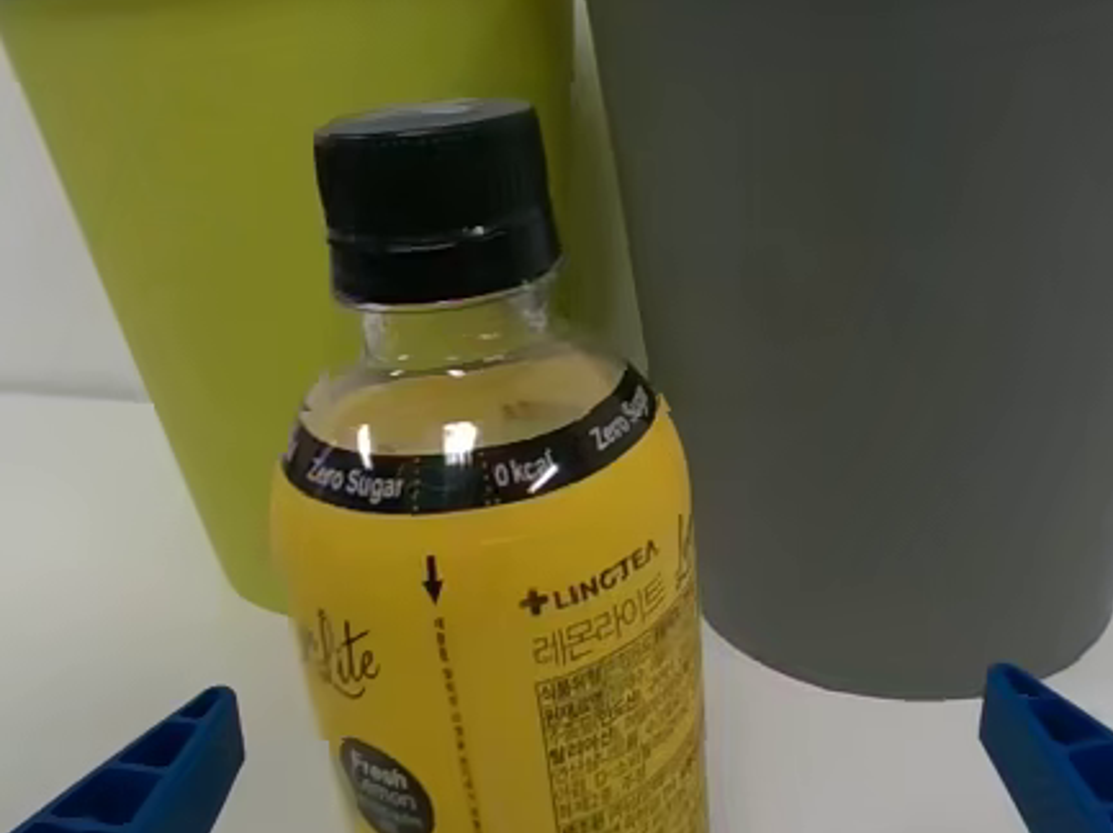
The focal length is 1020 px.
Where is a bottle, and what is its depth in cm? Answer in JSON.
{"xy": [499, 718], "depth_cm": 13.3}
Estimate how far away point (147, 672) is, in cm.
36.5
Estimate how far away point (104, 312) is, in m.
0.586
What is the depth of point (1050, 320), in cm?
26.1
